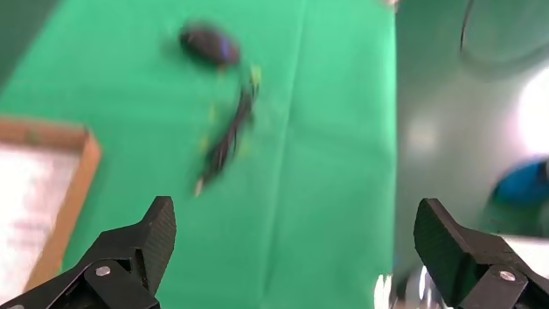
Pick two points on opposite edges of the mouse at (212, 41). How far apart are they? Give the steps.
True size ≈ 5.7 cm
Edge pixels: (203, 61), (218, 29)
Size in pixels = sqrt((218 - 203)^2 + (61 - 29)^2) = 35 px
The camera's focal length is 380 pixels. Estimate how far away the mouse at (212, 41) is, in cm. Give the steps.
Depth = focal length * true size / size in pixels = 380 * 5.7 / 35 = 61.9 cm
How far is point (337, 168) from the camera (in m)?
0.52
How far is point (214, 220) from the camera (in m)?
0.47
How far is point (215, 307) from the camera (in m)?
0.42
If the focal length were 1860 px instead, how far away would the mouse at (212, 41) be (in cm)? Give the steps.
Depth = focal length * true size / size in pixels = 1860 * 5.7 / 35 = 302.9 cm
